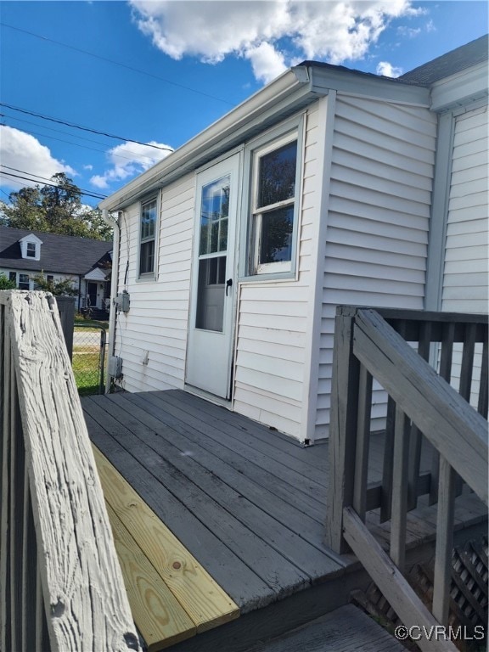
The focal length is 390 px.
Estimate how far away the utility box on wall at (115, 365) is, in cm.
628.5
